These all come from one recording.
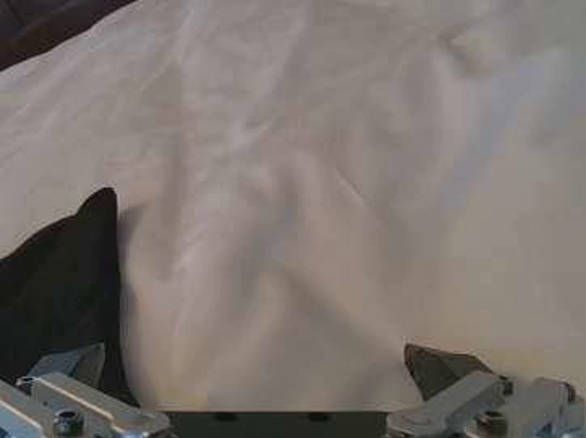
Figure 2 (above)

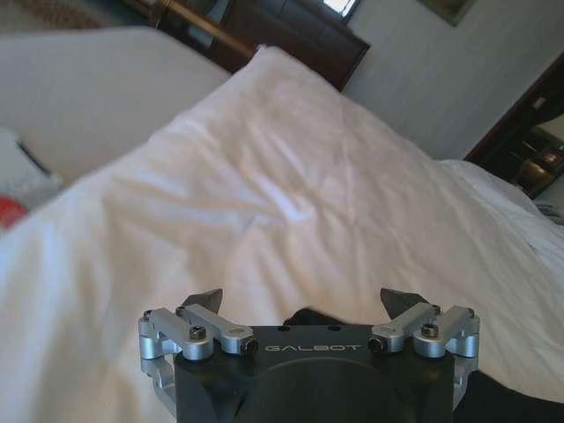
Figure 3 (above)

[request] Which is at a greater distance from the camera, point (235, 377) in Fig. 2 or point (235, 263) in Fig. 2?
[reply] Point (235, 263) in Fig. 2.
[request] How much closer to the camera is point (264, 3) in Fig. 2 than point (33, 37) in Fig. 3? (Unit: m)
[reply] 0.144 meters.
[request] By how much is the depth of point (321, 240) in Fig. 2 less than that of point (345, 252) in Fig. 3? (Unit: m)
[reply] 0.151 meters.
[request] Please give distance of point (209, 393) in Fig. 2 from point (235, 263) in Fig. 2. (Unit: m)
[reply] 0.068 meters.
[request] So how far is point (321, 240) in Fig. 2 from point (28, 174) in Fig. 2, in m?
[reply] 0.390 meters.
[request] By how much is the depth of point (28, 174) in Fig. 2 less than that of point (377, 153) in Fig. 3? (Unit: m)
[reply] 0.415 meters.
